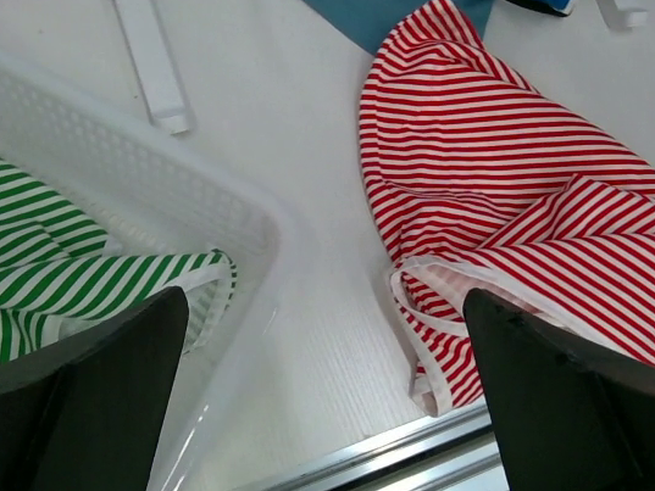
Q: quick check: the spot at <323, 473> or the spot at <289, 35> closer to cam?
A: The closer one is the spot at <323, 473>.
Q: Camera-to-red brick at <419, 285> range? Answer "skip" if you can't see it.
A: skip
Q: Tell which is farther away: the white basket at <127, 152> or the spot at <212, 109>. Answer "skip" if you can't see it.
A: The spot at <212, 109> is more distant.
